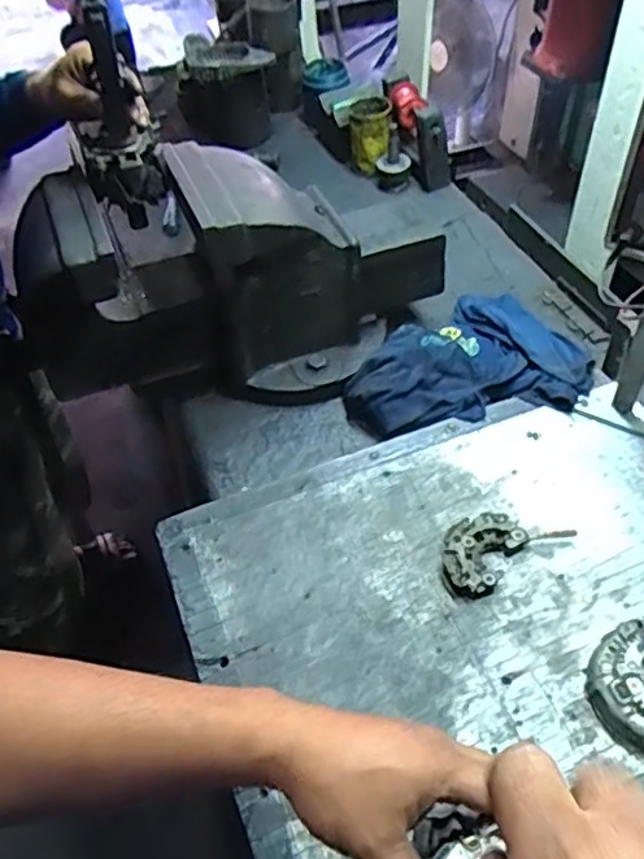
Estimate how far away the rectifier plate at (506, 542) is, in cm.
74.3
